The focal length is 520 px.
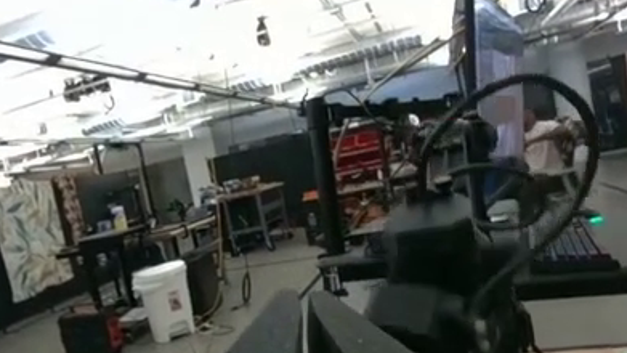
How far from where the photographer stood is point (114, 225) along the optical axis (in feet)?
14.131

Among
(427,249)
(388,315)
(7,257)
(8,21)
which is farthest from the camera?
(7,257)

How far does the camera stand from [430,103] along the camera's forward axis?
53.15 inches

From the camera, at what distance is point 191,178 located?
547.8cm

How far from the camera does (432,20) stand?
5254 millimetres

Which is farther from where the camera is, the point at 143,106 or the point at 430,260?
the point at 143,106

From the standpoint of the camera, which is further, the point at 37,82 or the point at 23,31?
the point at 37,82

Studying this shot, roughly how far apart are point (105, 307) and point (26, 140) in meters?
2.299

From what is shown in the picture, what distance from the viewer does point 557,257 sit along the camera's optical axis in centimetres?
111.4

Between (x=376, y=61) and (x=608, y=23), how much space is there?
2.106 meters

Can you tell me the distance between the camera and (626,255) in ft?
3.606

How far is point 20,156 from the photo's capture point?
5218mm

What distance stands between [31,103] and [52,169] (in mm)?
713

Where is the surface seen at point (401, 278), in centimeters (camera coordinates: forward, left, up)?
(34.7, -5.7, -6.8)

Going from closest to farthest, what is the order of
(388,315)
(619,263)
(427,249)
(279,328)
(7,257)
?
(279,328)
(388,315)
(427,249)
(619,263)
(7,257)

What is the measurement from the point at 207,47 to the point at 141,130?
1.127 meters

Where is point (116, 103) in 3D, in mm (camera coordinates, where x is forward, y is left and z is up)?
(5430, 2113, 780)

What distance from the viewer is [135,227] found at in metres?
4.307

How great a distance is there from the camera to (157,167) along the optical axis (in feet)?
17.716

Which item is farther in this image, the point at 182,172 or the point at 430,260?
the point at 182,172

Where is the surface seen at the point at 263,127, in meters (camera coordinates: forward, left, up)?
(5.624, 0.550, 0.517)

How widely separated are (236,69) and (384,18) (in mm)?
1566

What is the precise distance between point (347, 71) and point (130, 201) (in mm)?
2566
